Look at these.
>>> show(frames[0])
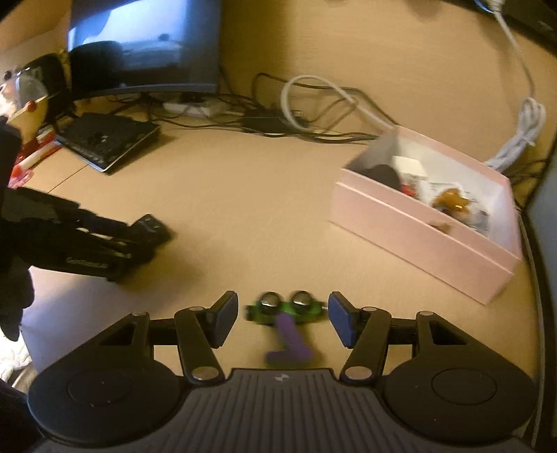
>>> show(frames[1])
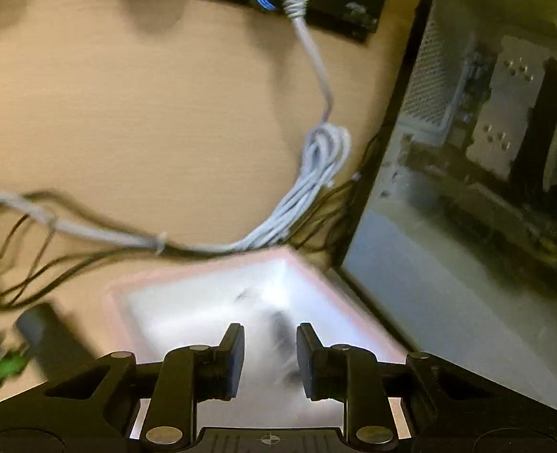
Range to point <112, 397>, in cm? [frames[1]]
around 6.8 centimeters
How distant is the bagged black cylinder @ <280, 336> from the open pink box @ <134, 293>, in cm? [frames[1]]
around 14.4 centimeters
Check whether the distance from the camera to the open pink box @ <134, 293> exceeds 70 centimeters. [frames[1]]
no
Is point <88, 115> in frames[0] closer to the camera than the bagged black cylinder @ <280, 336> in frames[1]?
no
